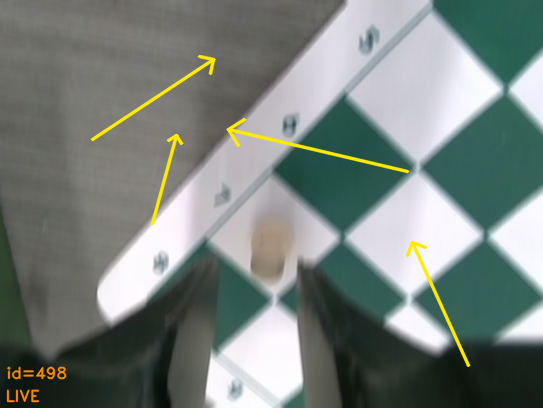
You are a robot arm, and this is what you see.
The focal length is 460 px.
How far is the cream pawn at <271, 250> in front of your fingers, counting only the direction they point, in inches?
0.2 in
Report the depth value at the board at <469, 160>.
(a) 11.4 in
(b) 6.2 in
b
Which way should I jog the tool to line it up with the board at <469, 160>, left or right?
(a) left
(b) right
b
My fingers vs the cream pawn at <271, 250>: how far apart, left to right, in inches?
Right 0.2 in
